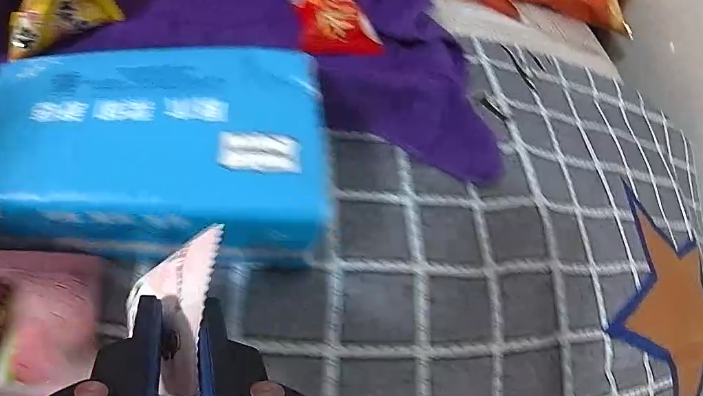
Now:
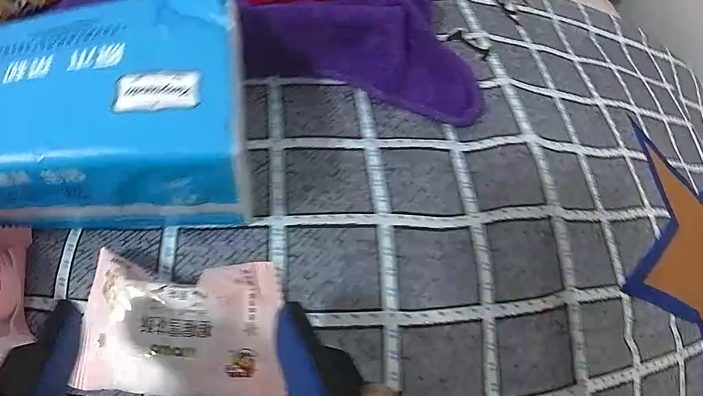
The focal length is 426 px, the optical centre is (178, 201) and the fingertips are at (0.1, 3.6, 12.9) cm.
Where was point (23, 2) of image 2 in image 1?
[78, 21]
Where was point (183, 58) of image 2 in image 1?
[281, 121]
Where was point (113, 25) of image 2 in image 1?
[209, 76]
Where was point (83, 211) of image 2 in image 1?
[160, 247]
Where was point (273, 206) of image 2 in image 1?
[330, 251]
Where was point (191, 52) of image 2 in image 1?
[288, 117]
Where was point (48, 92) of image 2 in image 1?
[148, 136]
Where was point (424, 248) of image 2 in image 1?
[450, 293]
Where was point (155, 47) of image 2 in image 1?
[255, 107]
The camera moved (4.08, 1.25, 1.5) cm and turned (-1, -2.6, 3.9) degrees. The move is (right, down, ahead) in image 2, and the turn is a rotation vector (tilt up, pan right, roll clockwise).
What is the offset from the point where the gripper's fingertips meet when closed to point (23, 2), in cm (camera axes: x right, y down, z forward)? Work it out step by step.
Match in image 1: (78, 21)
Lens distortion: too large to triangulate
Depth ≈ 25.7 cm
Right of the camera ≈ -10.7 cm
Down from the camera ≈ -13.8 cm
Offset = (right, down, depth) − fingertips = (-10.7, -13.8, 25.7) − (0.1, 3.6, 12.9) = (-10.8, -17.4, 12.8) cm
Would the fingertips close on that exact spot? no
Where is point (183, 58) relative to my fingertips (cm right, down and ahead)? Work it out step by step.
Match in image 1: (281, 121)
Lens distortion: small
Without the rotation = (281, 121) rotated by (1, 2.6, -3.9) degrees = (296, 105)
Disparity in x = 296 − 183 = 113 px
Pixels from centre = 296 − 178 = 118 px
Depth = (focal length × move right − pixels from centre × move ahead) ÷ disparity = (426 × 4.08 − 118 × 1.5) ÷ 113 = (1738.08 − 177) ÷ 113 = 1561.08 ÷ 113 = 13.8 cm
Right of the camera ≈ 0.2 cm
Down from the camera ≈ -4.8 cm
Offset = (right, down, depth) − fingertips = (0.2, -4.8, 13.8) − (0.1, 3.6, 12.9) = (0.1, -8.4, 0.9) cm
Would the fingertips close on that exact spot? no
